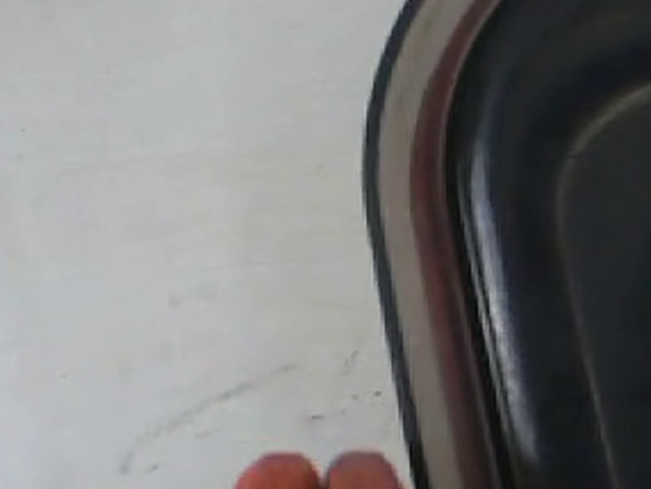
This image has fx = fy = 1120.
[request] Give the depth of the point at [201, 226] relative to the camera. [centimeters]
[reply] about 21.5cm
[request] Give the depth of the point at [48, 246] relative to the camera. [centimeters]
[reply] about 21.9cm
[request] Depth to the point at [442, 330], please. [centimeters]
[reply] about 13.6cm
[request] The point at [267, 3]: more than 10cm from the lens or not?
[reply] yes
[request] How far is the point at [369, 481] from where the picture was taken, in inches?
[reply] about 4.2in
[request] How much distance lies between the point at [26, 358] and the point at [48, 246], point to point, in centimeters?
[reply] about 2.2cm
